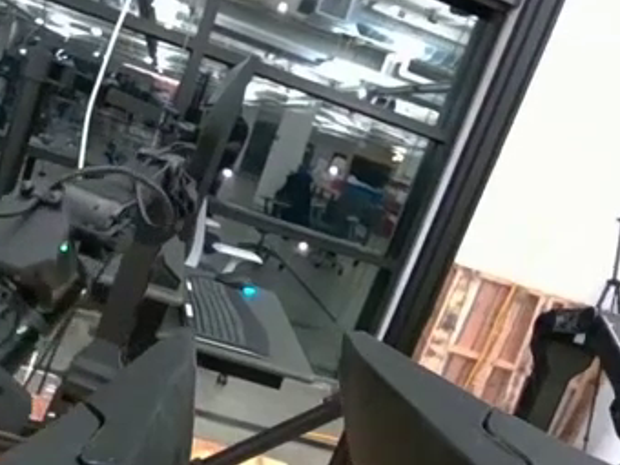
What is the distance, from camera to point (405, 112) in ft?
12.62

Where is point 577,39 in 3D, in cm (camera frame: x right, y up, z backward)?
(135.3, 99.5, -333.7)

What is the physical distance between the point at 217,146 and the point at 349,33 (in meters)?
2.62

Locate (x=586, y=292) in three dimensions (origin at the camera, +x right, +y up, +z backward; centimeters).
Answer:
(157.3, -35.5, -370.8)

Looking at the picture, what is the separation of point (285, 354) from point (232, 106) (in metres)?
0.56

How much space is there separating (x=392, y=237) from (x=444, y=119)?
801mm

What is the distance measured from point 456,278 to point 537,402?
2.94 meters

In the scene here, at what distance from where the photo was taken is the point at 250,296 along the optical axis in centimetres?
167.2

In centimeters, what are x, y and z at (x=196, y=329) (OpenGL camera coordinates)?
(-24.4, -20.6, -123.3)

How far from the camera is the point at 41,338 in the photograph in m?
0.44

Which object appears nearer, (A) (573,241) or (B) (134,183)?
(B) (134,183)

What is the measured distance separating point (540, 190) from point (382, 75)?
1129 mm

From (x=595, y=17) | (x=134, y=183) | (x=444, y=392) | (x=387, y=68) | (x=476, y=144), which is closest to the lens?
(x=444, y=392)

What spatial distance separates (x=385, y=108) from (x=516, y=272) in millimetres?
1244

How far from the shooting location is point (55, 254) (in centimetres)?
40.4

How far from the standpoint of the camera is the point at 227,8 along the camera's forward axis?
3407 mm

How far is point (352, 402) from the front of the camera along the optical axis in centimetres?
9.9

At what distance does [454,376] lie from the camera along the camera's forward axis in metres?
3.82

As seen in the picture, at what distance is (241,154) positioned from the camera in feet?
11.84

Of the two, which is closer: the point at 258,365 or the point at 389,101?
the point at 258,365

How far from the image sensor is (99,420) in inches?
2.58

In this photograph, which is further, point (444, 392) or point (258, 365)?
point (258, 365)

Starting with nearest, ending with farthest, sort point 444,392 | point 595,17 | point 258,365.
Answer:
1. point 444,392
2. point 258,365
3. point 595,17
